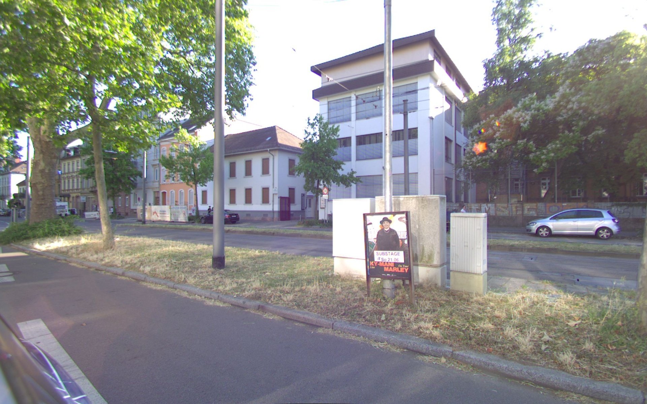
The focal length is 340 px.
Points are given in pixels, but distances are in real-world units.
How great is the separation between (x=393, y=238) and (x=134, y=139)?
9.44 meters

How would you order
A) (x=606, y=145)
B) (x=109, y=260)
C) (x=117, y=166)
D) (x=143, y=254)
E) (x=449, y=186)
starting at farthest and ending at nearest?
(x=117, y=166) > (x=449, y=186) > (x=606, y=145) > (x=143, y=254) > (x=109, y=260)

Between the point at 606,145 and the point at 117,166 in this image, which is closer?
the point at 606,145

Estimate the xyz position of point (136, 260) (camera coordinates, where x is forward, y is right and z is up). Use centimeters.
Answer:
(814, -441, -141)

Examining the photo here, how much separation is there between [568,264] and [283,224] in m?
27.5

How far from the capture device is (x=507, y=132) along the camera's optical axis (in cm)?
2368

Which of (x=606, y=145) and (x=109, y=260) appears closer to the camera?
(x=109, y=260)

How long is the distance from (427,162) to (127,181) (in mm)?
41504

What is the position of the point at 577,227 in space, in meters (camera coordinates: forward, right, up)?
(17.59, 13.56, -1.36)

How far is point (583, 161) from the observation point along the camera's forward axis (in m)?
28.6

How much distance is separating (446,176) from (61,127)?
29.3 meters

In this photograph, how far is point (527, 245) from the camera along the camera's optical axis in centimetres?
1205

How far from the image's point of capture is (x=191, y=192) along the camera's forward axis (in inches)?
1827

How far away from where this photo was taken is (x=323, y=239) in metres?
16.7

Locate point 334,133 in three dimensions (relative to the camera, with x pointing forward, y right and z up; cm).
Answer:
(2772, 134, 540)

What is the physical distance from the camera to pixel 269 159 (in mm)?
37693

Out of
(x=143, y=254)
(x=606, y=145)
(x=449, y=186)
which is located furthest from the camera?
(x=449, y=186)

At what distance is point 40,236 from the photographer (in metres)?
14.4

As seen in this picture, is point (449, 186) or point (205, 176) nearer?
point (449, 186)

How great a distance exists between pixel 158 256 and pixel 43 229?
33.3ft

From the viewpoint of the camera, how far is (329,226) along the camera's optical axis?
89.5ft

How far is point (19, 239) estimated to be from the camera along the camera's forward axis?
14.2m

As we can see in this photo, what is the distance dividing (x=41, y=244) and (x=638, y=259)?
19928 millimetres
